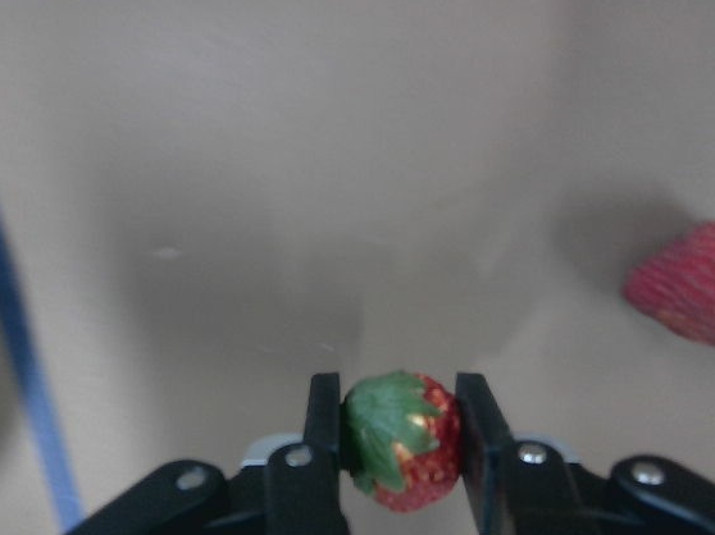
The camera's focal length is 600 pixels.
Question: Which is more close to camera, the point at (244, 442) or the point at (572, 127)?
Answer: point at (572, 127)

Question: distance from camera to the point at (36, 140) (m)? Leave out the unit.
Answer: 0.161

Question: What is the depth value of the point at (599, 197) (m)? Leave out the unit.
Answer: 0.163

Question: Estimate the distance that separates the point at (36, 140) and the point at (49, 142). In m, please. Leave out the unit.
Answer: 0.004

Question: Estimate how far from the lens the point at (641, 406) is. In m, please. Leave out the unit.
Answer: 0.185

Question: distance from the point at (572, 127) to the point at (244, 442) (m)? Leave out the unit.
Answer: 0.137

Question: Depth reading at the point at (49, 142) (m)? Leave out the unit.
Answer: 0.161

